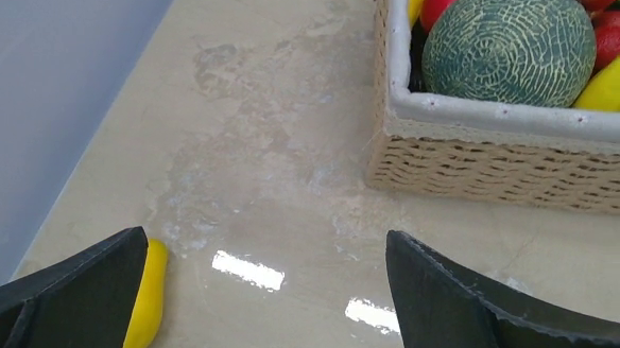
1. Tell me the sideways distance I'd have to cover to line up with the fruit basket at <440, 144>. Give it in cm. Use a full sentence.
The TCP must translate sideways to align with the fruit basket at <440, 144>, by 13.4 cm to the right.
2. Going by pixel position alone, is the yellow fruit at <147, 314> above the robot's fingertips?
No.
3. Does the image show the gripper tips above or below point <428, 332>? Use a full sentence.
In the image, the gripper tips are above point <428, 332>.
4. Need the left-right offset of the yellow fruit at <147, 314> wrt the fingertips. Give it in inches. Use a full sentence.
The left/right gap between the gripper fingers and the yellow fruit at <147, 314> measures 4.6 in to the left.
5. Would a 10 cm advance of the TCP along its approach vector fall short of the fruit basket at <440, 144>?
Yes.
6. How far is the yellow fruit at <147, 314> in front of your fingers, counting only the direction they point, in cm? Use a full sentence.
Ignoring sideways offset, the yellow fruit at <147, 314> is ahead of the fingertips along the gripper's axis by 7.1 cm.
